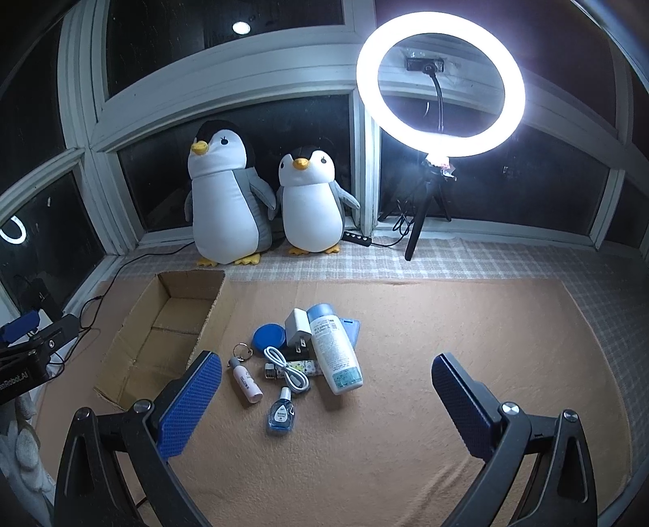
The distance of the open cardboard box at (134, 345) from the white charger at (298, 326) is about 29 cm.
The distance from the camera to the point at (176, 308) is 41 cm.
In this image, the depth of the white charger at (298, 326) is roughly 33 cm.
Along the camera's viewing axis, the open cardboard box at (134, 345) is 33 cm out.
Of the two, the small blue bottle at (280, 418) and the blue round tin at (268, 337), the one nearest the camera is the small blue bottle.
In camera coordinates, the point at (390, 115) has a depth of 33 cm.
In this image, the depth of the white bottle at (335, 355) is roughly 30 cm.
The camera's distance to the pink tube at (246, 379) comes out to 29 cm.
